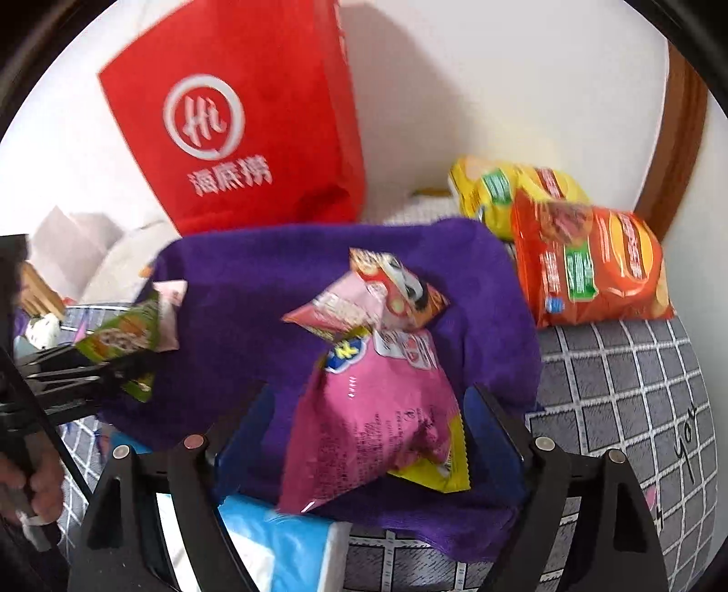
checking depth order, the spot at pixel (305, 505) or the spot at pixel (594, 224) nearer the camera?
I'd say the spot at pixel (305, 505).
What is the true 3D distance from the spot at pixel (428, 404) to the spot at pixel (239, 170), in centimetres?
It comes to 23.6 cm.
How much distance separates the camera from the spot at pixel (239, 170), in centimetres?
Roughly 20.8 cm.
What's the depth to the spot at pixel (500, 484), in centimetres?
Maybe 6.9 cm.
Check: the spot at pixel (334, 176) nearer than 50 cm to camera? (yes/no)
Yes
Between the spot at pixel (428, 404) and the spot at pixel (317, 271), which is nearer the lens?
The spot at pixel (428, 404) is closest.
